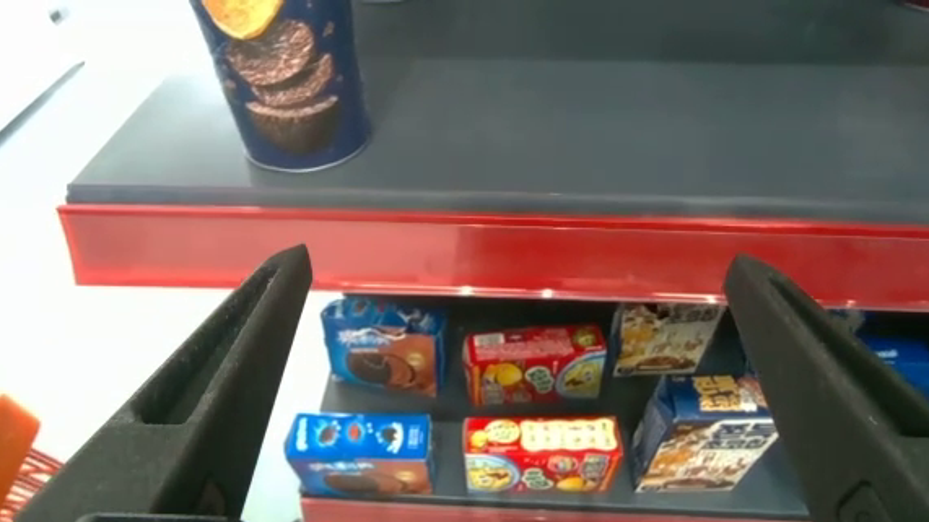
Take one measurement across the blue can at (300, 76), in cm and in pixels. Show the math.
Real span ~ 5.7 cm
Edge pixels: (225, 89), (356, 68)
Apparent span = sqrt((356 - 225)**2 + (89 - 68)**2) = 133 px
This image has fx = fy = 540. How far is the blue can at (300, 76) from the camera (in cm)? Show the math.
Distance from the camera = focal length * real span / apparent span = 540 * 5.7 / 133 = 23.1 cm
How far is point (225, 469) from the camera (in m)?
0.086
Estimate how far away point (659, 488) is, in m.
0.532
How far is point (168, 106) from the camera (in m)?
0.285
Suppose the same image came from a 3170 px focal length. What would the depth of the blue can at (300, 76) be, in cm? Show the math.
Distance from the camera = focal length * real span / apparent span = 3170 * 5.7 / 133 = 135.9 cm
